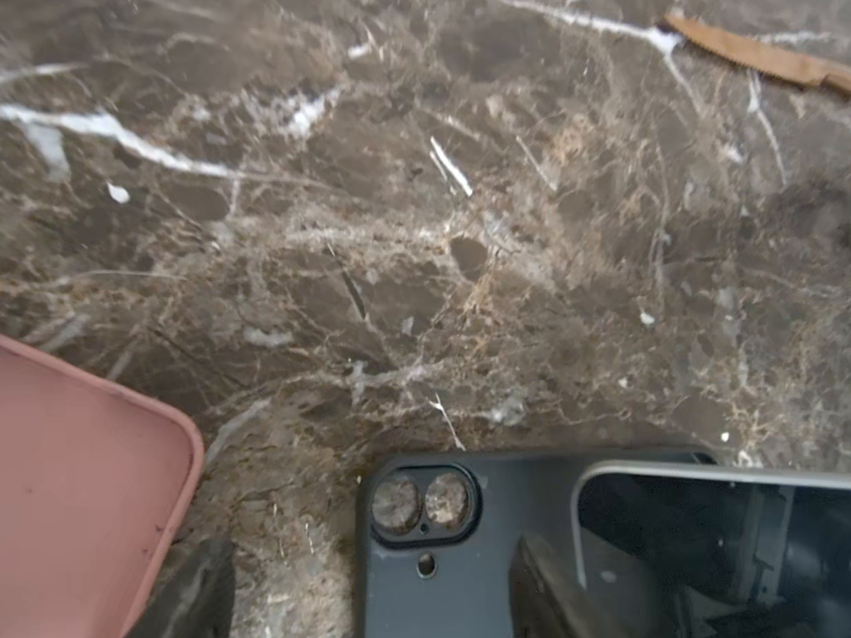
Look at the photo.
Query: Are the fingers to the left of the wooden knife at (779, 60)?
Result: Yes.
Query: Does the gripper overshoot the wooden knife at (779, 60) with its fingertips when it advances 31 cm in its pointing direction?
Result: Yes.
